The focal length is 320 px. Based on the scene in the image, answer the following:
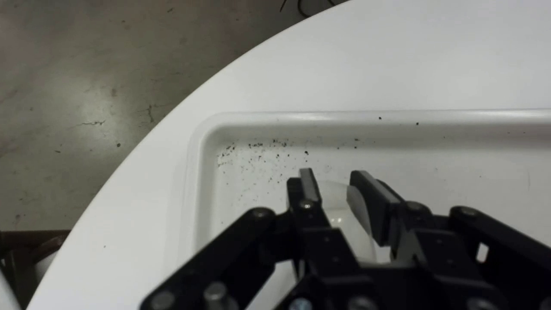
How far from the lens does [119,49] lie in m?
1.287

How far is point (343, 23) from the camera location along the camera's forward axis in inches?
11.68

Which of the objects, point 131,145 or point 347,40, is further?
point 131,145

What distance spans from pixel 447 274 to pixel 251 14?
130.9 centimetres

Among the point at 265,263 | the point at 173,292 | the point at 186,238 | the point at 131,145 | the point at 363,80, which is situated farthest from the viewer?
the point at 131,145

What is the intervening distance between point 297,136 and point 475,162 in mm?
139

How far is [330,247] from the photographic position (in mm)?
95

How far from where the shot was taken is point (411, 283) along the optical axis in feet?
0.295

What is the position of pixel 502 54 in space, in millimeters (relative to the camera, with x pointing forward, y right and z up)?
(269, 193, 85)

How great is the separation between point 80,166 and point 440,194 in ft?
4.076

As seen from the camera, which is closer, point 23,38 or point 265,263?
point 265,263

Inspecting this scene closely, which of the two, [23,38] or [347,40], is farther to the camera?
[23,38]

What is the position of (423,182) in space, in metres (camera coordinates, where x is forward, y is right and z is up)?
(0.244, 0.115, -0.021)

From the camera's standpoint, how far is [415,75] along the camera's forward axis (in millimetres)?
273

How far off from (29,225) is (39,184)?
0.148 m

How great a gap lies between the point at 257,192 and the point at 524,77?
0.239 m

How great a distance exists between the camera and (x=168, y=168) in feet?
0.907

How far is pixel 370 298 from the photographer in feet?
0.241

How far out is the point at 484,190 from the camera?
0.779ft

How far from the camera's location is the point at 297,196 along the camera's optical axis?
141 mm

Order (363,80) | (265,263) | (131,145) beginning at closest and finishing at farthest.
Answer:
(265,263) → (363,80) → (131,145)

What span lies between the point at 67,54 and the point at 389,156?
1.492 meters

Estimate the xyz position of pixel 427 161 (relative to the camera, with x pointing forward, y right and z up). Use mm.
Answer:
(247, 119, -5)
